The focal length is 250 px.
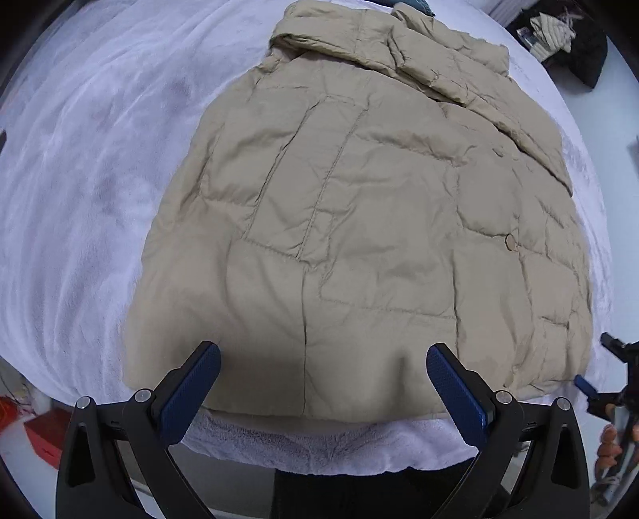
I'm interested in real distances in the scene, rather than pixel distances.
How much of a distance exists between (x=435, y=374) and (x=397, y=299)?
2.39 inches

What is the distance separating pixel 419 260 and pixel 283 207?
94 mm

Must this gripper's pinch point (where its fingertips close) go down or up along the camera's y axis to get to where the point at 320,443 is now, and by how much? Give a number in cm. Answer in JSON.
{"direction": "down", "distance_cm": 7.7}

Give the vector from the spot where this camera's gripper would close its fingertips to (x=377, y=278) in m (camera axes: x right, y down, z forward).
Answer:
(0.034, -0.031, 0.017)

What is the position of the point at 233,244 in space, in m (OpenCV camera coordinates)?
(-0.052, -0.017, 0.139)

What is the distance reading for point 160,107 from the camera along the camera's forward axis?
0.161 m

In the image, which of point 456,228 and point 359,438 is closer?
point 359,438

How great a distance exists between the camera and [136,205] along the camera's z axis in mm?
153

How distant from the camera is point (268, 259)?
140 millimetres

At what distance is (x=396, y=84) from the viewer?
19.2 cm

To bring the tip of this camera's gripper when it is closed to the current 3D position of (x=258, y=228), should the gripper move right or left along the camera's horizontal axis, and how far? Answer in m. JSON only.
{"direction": "left", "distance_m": 0.038}

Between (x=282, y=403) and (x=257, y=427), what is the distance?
0.083ft

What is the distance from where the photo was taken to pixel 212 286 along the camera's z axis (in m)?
0.127

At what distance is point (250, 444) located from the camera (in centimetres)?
12.4

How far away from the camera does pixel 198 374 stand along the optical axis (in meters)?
0.085

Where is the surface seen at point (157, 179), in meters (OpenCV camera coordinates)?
(-0.135, -0.077, 0.160)

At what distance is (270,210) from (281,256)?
1.23 inches

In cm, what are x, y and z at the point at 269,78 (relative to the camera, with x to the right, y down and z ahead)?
(-4.9, -18.4, 17.5)

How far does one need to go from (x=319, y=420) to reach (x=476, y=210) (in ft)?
0.634

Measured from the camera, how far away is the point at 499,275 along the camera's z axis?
0.529ft

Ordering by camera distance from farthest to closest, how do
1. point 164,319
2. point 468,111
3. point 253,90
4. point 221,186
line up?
point 468,111 > point 253,90 > point 221,186 > point 164,319

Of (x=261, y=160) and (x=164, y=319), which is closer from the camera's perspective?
(x=164, y=319)

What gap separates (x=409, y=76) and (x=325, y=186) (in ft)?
0.652

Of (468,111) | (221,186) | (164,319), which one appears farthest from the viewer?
(468,111)

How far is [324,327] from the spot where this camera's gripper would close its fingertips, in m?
0.010

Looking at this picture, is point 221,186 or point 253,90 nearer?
point 221,186

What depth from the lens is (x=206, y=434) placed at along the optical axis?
12.0 cm
